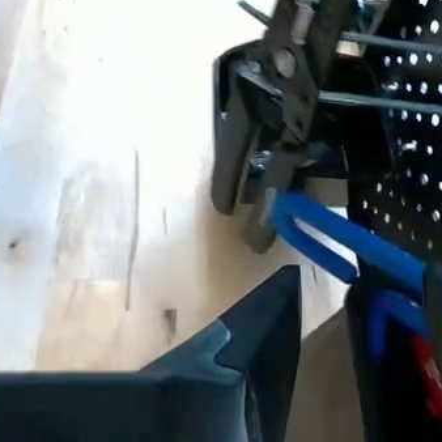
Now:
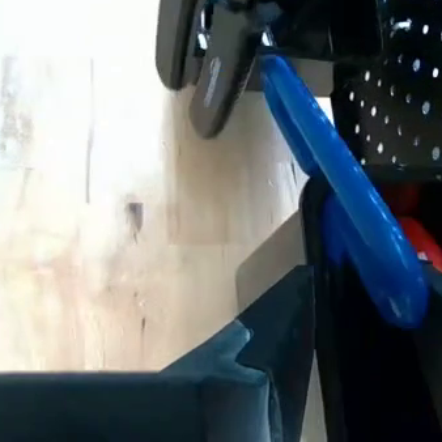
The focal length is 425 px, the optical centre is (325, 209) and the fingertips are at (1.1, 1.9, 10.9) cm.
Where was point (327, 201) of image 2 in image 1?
[372, 301]
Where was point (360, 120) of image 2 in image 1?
[374, 227]
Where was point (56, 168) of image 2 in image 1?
[102, 278]
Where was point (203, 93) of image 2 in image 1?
[258, 216]
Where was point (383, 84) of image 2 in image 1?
[395, 195]
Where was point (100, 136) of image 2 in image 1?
[141, 251]
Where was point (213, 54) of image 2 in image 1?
[269, 183]
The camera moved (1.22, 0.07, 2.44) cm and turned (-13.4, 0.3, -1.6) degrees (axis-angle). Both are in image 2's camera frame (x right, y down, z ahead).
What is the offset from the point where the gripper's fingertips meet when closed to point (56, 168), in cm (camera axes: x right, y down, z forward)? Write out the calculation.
In image 1: (102, 278)
Lens distortion: small
With the camera's turn undone = (102, 278) rotated by (13.4, -0.3, 1.6) degrees = (101, 172)
Shift in x = 101 − 56 = 45 px
Pixels from centre = 101 − 325 = -224 px
Depth = (focal length × move right − pixels from centre × move ahead) ÷ shift = (425 × 1.22 − (-224) × 2.44) ÷ 45 = (518.5 − (-546.56)) ÷ 45 = 1065.06 ÷ 45 = 23.7 cm
Right of the camera ≈ -15.2 cm
Down from the camera ≈ -2.3 cm
Offset = (right, down, depth) − fingertips = (-15.2, -2.3, 23.7) − (1.1, 1.9, 10.9) = (-16.3, -4.2, 12.8) cm
Between the fingers? no
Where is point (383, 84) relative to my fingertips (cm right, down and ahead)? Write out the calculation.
In image 1: (395, 195)
Lens distortion: small
With the camera's turn undone = (395, 195) rotated by (13.4, -0.3, 1.6) degrees = (397, 95)
Shift in x = 397 − 383 = 14 px
Pixels from centre = 397 − 325 = 72 px
Depth = (focal length × move right − pixels from centre × move ahead) ÷ shift = (425 × 1.22 − 72 × 2.44) ÷ 14 = (518.5 − 175.68) ÷ 14 = 342.82 ÷ 14 = 24.5 cm
Right of the camera = (x − centre x) × depth ÷ focal length = (383 − 325) × 24.5 ÷ 425 = 3.3 cm
Down from the camera = (y − centre y) × depth ÷ focal length = (84 − 209) × 24.5 ÷ 425 = -7.2 cm
Offset = (right, down, depth) − fingertips = (3.3, -7.2, 24.5) − (1.1, 1.9, 10.9) = (2.2, -9.1, 13.6) cm
Between the fingers? no
